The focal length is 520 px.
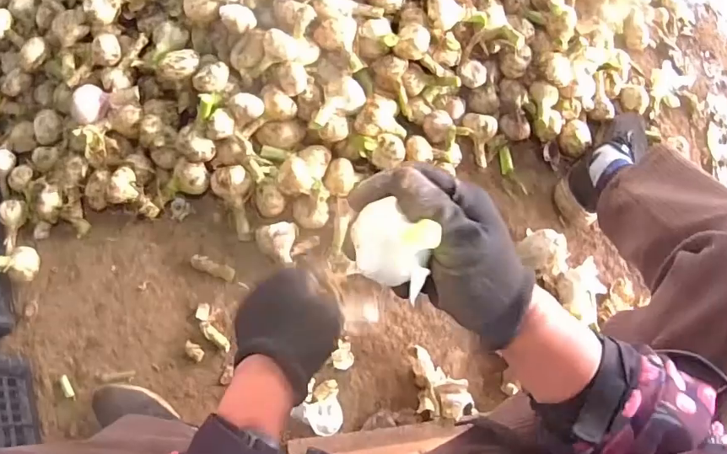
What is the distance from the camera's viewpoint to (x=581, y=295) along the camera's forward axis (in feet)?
2.363

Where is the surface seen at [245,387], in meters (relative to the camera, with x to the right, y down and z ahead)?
(-0.082, 0.114, 0.347)

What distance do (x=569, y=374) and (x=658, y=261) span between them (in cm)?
28.7

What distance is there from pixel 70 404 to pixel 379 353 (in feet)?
1.473

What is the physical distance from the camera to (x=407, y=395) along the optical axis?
0.683m

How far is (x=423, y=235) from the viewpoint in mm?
269

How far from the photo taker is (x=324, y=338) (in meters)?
0.378

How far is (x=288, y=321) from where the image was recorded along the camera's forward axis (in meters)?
0.365

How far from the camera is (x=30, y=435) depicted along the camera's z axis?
576 millimetres

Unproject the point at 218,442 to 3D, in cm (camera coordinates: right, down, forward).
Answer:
(-9.4, 14.4, 31.7)

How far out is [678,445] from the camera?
0.921ft

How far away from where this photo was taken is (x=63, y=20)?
2.094ft

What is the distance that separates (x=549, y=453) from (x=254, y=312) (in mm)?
251

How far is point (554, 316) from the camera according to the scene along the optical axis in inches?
12.63

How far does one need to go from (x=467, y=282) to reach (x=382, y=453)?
29.7cm

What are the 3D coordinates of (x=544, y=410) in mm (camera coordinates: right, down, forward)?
(132, 125, 336)
